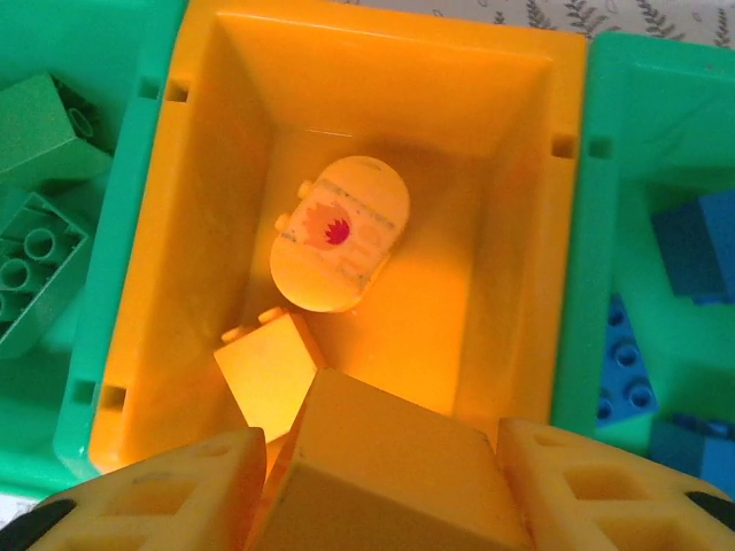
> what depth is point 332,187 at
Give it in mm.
About 171 mm.
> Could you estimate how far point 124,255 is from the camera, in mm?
About 126 mm.
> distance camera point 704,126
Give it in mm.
About 148 mm.
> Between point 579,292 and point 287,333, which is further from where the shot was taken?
Point 287,333.
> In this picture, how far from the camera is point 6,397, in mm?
About 199 mm.
